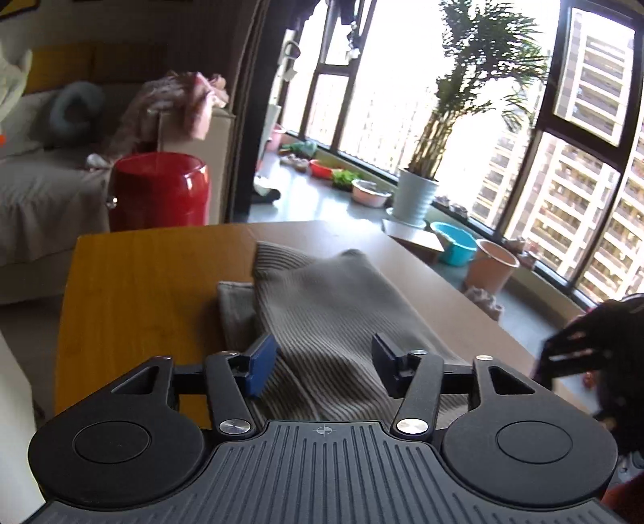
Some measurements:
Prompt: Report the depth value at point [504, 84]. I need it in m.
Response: About 1.526 metres.

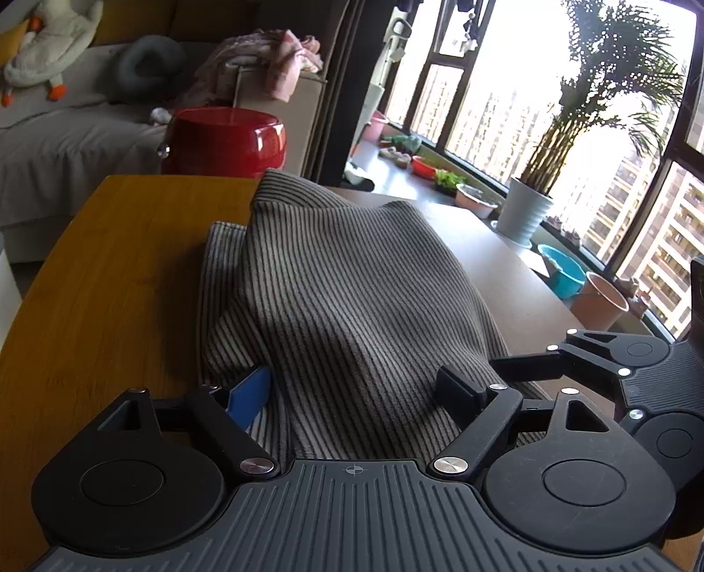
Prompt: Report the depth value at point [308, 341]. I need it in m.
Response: About 0.160 metres.

